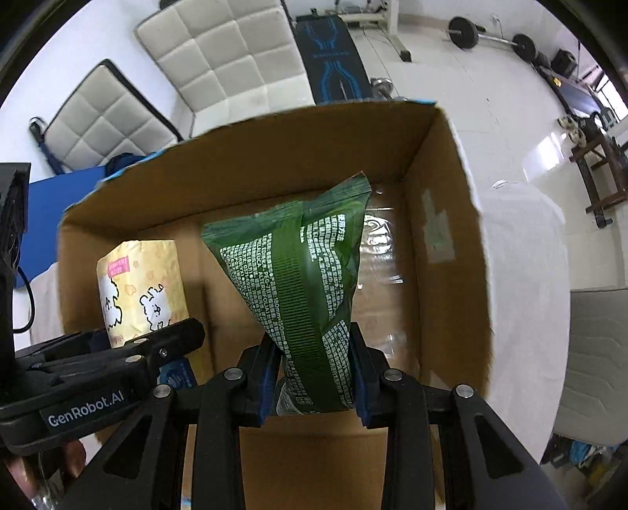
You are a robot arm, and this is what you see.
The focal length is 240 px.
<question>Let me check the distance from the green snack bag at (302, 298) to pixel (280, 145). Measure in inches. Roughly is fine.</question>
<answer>Going straight from the green snack bag at (302, 298) to pixel (280, 145) covers 4 in.</answer>
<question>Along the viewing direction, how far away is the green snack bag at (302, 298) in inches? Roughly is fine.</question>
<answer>The camera's distance to the green snack bag at (302, 298) comes out to 3 in.</answer>
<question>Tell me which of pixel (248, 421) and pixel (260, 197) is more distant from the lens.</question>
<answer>Between pixel (248, 421) and pixel (260, 197), the one lying at greater depth is pixel (260, 197).</answer>
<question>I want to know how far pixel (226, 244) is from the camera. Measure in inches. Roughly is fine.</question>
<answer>The depth at pixel (226, 244) is 3 in.</answer>
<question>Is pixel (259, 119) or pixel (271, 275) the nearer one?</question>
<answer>Of pixel (259, 119) and pixel (271, 275), the shallower in depth is pixel (271, 275).</answer>
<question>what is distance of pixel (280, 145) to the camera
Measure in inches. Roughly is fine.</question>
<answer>The camera's distance to pixel (280, 145) comes out to 5 in.</answer>
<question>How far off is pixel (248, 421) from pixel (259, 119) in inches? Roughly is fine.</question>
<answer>Pixel (259, 119) and pixel (248, 421) sit about 5 in from each other.</answer>
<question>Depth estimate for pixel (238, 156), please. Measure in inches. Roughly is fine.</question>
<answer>As far as I can tell, pixel (238, 156) is 5 in from the camera.</answer>
